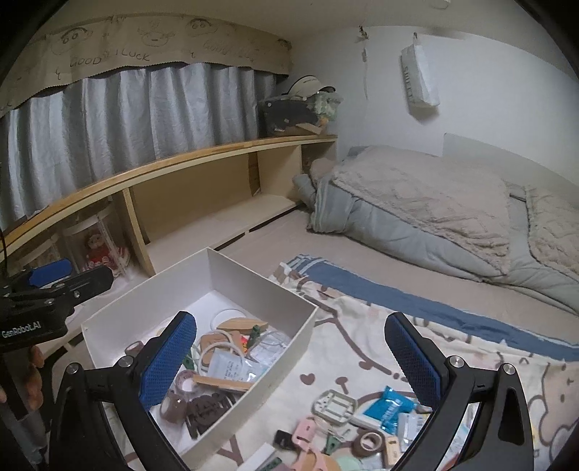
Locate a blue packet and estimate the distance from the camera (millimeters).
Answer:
(388, 408), 252 millimeters

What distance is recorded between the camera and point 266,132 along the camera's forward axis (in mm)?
1057

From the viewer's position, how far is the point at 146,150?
0.63 meters

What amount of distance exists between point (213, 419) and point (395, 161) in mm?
903

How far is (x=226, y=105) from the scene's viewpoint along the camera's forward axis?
83.6 cm

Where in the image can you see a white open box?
(254, 277)

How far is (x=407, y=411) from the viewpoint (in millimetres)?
240

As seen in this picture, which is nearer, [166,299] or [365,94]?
[166,299]

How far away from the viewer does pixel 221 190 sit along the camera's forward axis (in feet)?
2.98

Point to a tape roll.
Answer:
(369,442)

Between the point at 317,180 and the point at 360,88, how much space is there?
1.959ft

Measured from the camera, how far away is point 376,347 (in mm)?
371

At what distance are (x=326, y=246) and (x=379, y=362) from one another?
16.60 inches

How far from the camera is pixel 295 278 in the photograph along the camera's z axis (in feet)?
1.69

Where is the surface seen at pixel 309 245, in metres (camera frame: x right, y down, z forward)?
(0.058, -0.013, 0.710)

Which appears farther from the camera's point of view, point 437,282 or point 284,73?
point 284,73

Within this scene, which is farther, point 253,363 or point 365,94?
point 365,94

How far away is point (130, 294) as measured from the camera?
30.6 cm

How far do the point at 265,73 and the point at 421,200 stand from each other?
1011 millimetres

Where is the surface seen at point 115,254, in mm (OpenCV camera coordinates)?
(-453, 13, 450)
